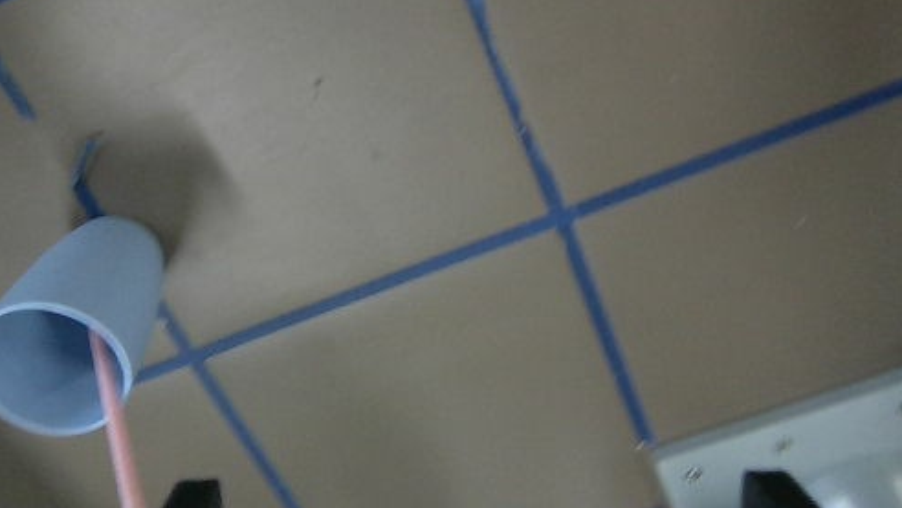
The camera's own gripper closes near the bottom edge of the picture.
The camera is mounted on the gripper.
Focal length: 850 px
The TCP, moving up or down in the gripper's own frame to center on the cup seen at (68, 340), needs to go 5.4 cm down.
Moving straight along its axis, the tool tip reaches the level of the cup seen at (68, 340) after 27.7 cm.
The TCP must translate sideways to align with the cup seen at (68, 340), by 19.1 cm to the left.
